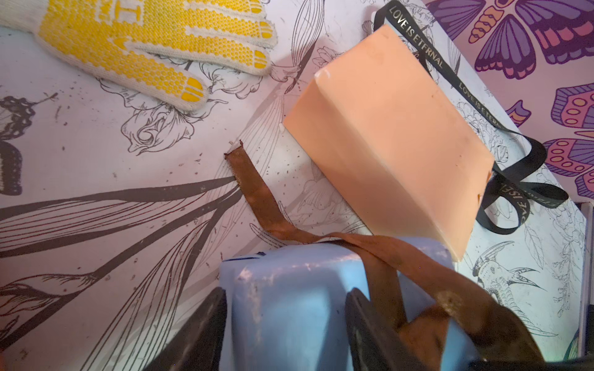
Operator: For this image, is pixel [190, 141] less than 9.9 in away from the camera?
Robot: Yes
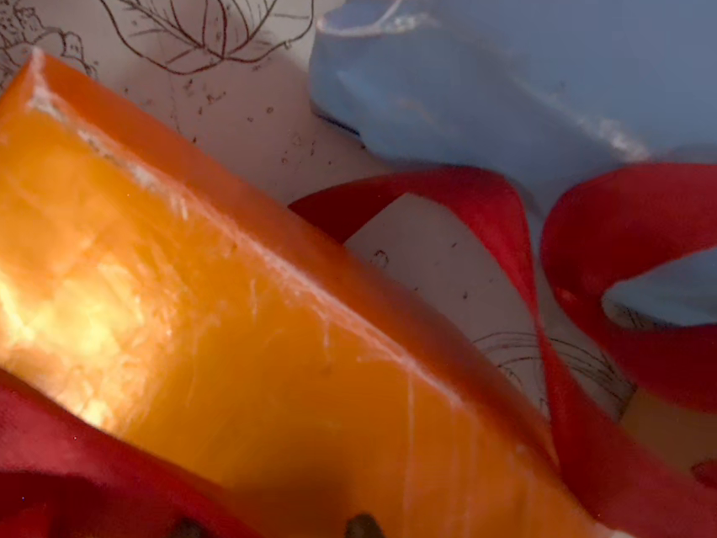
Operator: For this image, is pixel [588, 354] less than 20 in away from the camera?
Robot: Yes
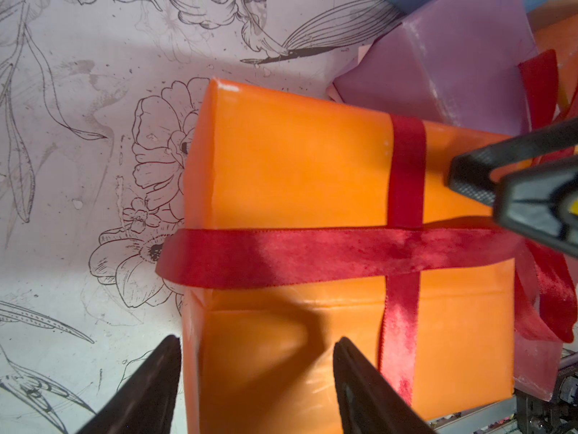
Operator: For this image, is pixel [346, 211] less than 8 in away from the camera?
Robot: Yes
